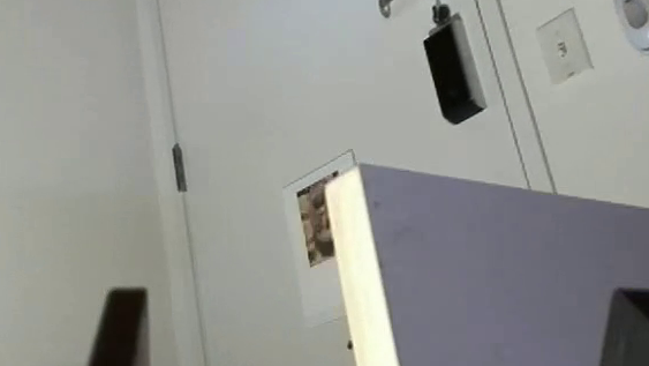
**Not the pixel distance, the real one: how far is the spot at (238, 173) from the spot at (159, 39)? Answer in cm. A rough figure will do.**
62

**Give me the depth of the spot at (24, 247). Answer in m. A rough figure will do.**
2.00

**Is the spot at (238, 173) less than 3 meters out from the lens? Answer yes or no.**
yes

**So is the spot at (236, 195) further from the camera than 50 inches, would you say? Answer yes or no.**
yes

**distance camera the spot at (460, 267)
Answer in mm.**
276

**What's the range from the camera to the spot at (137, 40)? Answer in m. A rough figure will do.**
2.56

